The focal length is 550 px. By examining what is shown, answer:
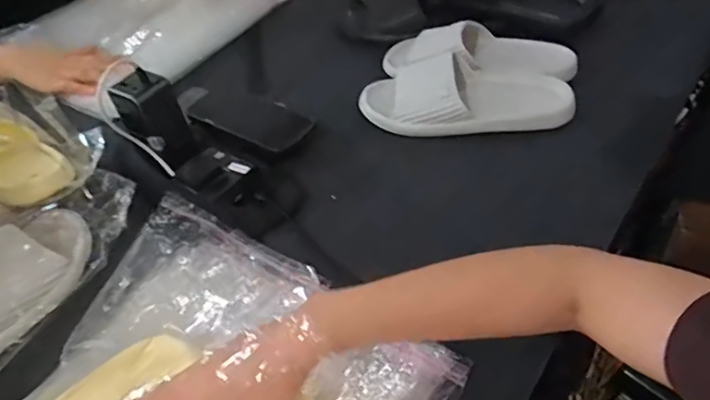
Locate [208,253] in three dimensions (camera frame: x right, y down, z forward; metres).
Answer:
(-0.137, 0.050, 0.530)

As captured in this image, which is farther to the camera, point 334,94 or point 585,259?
point 334,94

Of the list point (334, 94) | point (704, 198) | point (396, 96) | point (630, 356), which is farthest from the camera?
point (704, 198)

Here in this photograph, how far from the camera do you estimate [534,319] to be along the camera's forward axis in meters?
0.39

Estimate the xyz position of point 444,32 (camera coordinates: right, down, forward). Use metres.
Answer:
(0.122, -0.227, 0.739)

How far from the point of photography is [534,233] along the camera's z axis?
761mm

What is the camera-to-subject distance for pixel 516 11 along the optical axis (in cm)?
80.5

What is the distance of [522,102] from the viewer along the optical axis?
0.70 m

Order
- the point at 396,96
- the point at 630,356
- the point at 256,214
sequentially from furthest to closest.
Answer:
the point at 396,96
the point at 256,214
the point at 630,356

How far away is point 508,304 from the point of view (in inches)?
15.34

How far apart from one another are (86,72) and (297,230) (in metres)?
0.51

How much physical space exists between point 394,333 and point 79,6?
90.9 centimetres

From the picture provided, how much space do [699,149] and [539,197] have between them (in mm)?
480

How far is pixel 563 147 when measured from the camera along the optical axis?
67.5 cm

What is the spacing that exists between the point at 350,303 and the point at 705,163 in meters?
0.93

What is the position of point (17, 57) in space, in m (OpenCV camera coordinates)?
(-0.509, -0.216, 0.860)

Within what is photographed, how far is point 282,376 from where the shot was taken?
1.283 feet

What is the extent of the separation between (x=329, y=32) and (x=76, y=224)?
17.60 inches

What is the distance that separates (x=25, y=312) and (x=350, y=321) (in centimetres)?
34.8

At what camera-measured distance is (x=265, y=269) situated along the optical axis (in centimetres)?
55.3

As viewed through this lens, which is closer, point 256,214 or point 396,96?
point 256,214

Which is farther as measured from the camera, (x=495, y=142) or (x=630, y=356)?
(x=495, y=142)

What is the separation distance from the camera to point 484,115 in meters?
0.73
